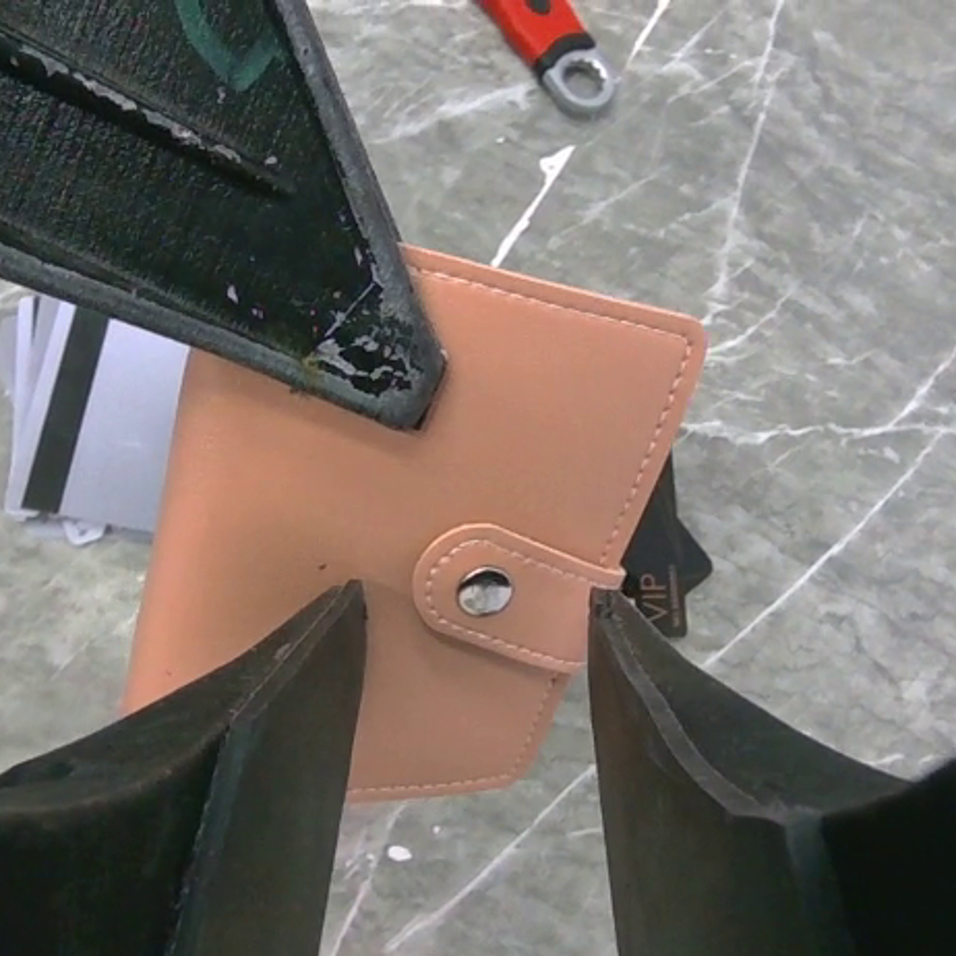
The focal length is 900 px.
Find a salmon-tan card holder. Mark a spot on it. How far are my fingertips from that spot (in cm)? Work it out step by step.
Where the fingertips would meet: at (469, 605), depth ≈ 14.9 cm
Salmon-tan card holder: at (439, 518), depth ≈ 14.6 cm
Ahead = object depth - fingertip depth = 14.6 - 14.9 = -0.3 cm
Right of the fingertips ≈ -0.5 cm
Down from the fingertips ≈ -1.4 cm
Total distance = sqrt(ahead^2 + right^2 + down^2) = sqrt((-0.3)^2 + (-0.5)^2 + (-1.4)^2) = 1.5 cm
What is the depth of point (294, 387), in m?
0.13
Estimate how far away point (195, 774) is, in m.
0.07
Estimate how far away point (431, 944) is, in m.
0.32
